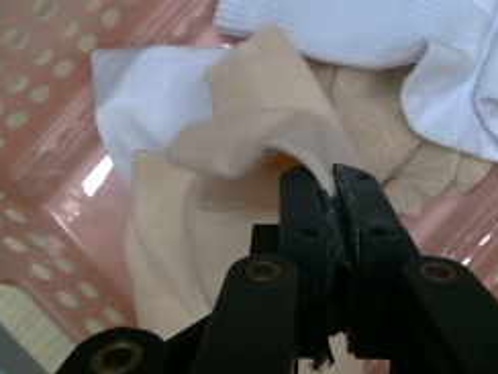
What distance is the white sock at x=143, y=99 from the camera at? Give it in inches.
7.6 inches
